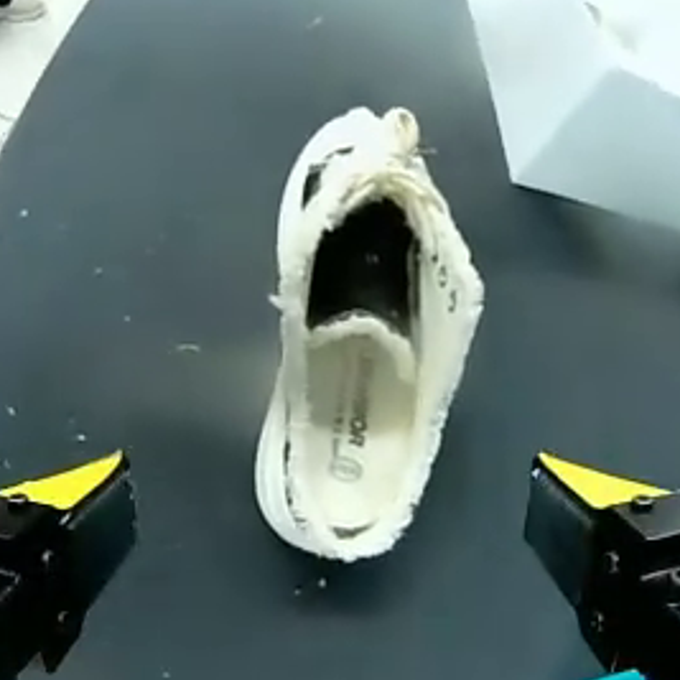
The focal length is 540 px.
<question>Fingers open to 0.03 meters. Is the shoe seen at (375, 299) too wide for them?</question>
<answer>Yes.</answer>
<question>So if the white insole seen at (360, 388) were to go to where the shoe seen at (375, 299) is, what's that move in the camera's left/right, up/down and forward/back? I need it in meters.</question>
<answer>0.007 meters right, 0.046 meters up and 0.012 meters back.</answer>
